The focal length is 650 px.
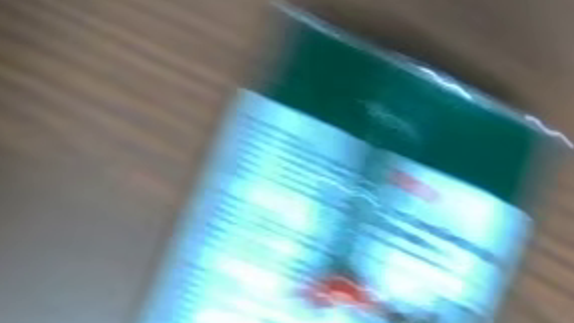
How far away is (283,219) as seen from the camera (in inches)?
11.55

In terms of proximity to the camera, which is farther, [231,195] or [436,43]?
[436,43]

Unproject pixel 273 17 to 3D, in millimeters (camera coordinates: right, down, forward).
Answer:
(-6, -76, 343)

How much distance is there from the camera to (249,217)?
295 mm

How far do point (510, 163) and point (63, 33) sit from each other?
0.227 meters

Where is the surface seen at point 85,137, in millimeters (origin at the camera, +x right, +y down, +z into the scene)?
(-96, -12, 330)

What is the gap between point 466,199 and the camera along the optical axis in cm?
29.5

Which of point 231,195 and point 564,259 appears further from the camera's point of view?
point 564,259

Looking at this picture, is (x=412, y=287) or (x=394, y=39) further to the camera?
(x=394, y=39)

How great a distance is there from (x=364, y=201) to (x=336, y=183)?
0.049 ft

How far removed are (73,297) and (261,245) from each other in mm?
96

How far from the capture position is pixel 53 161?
1.075ft

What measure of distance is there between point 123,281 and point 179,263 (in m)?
0.027

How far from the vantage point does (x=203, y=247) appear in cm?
29.5

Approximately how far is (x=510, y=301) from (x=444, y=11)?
0.528 ft

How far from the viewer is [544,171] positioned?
34.2 cm

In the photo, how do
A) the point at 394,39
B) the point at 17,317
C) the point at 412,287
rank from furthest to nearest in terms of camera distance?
the point at 394,39, the point at 17,317, the point at 412,287

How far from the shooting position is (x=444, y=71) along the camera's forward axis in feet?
1.135

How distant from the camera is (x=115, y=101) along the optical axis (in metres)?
0.333

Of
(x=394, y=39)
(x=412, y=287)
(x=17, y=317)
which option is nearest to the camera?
(x=412, y=287)

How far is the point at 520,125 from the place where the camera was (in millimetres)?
303

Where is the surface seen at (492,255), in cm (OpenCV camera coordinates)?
(9.6, 4.4, 29.5)

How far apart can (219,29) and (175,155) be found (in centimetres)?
6.9
